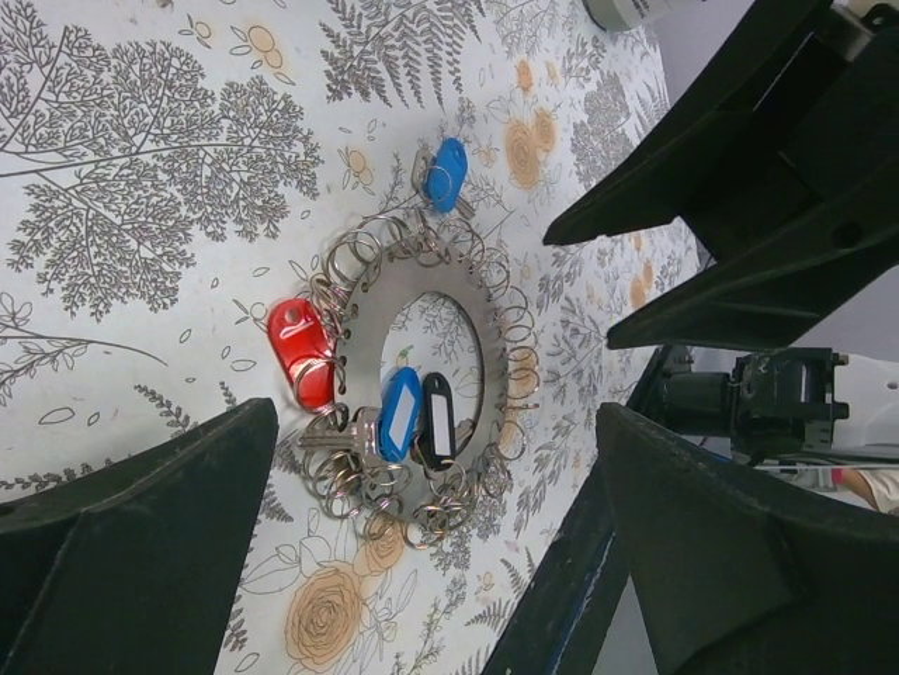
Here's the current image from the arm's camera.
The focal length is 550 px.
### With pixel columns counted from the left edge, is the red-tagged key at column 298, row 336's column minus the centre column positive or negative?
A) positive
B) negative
B

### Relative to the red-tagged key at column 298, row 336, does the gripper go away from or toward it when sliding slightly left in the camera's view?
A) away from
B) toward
B

